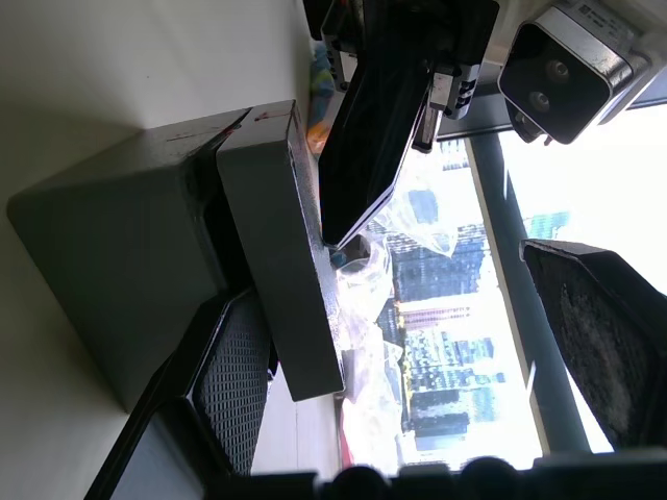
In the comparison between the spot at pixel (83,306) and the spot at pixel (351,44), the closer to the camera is the spot at pixel (83,306).
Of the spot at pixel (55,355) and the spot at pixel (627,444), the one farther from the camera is the spot at pixel (55,355).
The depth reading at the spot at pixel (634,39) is 5 inches.
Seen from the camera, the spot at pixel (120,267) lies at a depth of 3 inches.
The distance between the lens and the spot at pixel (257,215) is 3 inches.
